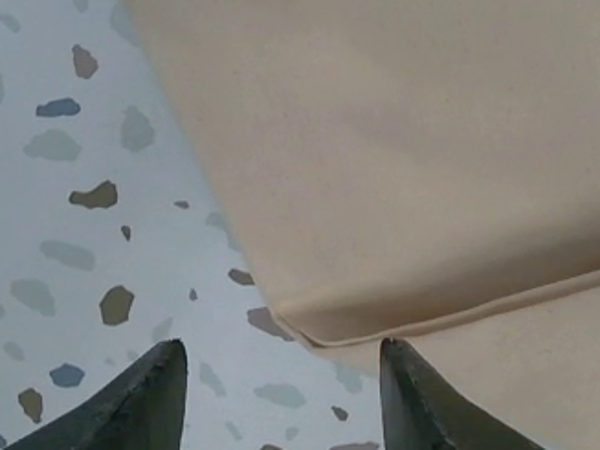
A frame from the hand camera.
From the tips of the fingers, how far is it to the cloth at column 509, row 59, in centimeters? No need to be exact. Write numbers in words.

Twelve centimetres.

